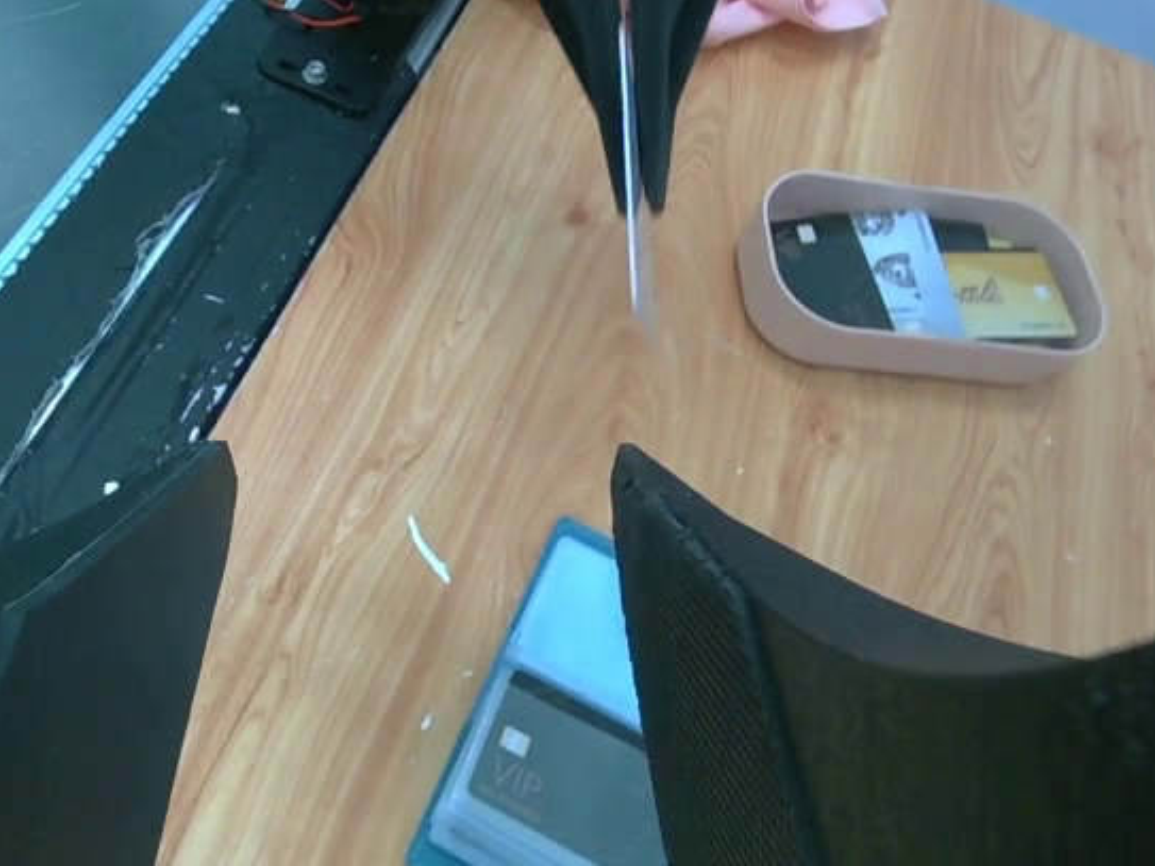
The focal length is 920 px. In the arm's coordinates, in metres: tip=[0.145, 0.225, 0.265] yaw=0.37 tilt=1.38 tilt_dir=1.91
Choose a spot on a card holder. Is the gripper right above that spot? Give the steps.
Card holder: pixel (809, 194)
Where the gripper would land: (306, 704)
Error right in the picture ≈ 0.251 m
Error up in the picture ≈ 0.268 m
Picture right, in the arm's axes = (cos(yaw), sin(yaw)) = (cos(0.37), sin(0.37)) = (0.932, 0.362)
Picture up, in the arm's axes = (-sin(yaw), cos(yaw)) = (-0.362, 0.932)
Move = error right × picture right + error up × picture up = 0.251 × (0.932, 0.362) + 0.268 × (-0.362, 0.932) = (0.137, 0.341) m
Goal = tip + move = (0.145, 0.225) + (0.137, 0.341) = (0.282, 0.566) m
Distance to move = √(0.137² + 0.341²) = 0.367 m
Lined up (within 0.02 m)? 0.367 ≥ 0.02, so no
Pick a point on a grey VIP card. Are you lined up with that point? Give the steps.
Grey VIP card: pixel (558, 775)
Where the gripper would land: (306, 704)
Error right in the picture ≈ 0.096 m
Error up in the picture ≈ -0.026 m
Picture right, in the arm's axes = (cos(yaw), sin(yaw)) = (cos(0.37), sin(0.37)) = (0.932, 0.362)
Picture up, in the arm's axes = (-sin(yaw), cos(yaw)) = (-0.362, 0.932)
Move = error right × picture right + error up × picture up = 0.096 × (0.932, 0.362) + (-0.026) × (-0.362, 0.932) = (0.099, 0.011) m
Goal = tip + move = (0.145, 0.225) + (0.099, 0.011) = (0.244, 0.236) m
Distance to move = √(0.099² + 0.011²) = 0.100 m
Lined up (within 0.02 m)? 0.100 ≥ 0.02, so no
